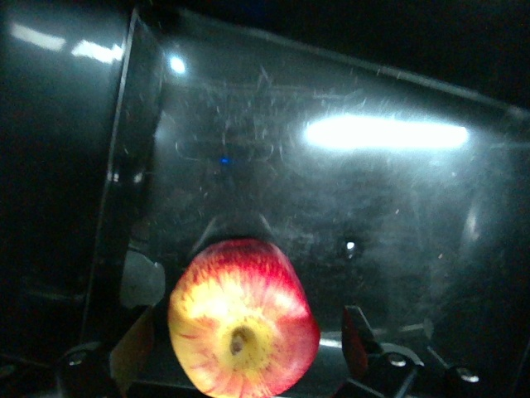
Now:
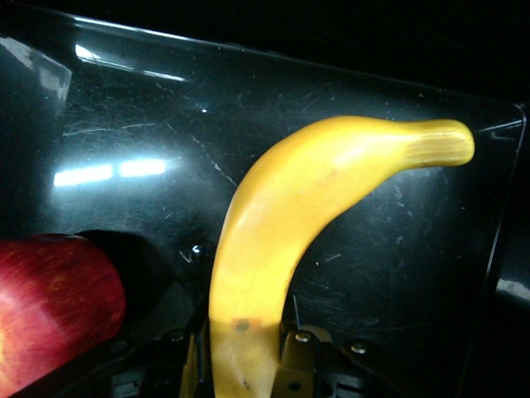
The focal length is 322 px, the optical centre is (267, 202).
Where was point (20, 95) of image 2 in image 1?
[201, 110]
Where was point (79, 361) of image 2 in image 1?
on the gripper
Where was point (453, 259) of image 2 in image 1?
out of view
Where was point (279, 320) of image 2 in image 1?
moved
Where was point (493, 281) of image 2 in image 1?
out of view
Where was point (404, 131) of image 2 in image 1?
out of view
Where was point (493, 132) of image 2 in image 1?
out of view
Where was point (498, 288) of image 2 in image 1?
out of view
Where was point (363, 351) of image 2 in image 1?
on the gripper
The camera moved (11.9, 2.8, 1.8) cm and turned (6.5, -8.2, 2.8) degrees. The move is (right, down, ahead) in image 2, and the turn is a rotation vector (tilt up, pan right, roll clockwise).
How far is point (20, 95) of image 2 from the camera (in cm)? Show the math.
Same point in image 1: (201, 110)
Lens distortion: small
Without the rotation = (201, 110) rotated by (-6.5, 8.2, -2.8) degrees = (246, 152)
Disparity in x = 246 − 20 = 226 px
Pixels from centre = 246 − 267 = -21 px
Depth = (focal length × move right − pixels from centre × move ahead) / disparity = (322 × 11.9 − (-21) × 1.8) / 226 = (3831.8 − (-37.8)) / 226 = 3869.6 / 226 = 17.1 cm
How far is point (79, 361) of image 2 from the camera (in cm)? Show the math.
Same point in image 1: it moves with the camera, so can't triangulate
Depth ≈ 10.2 cm
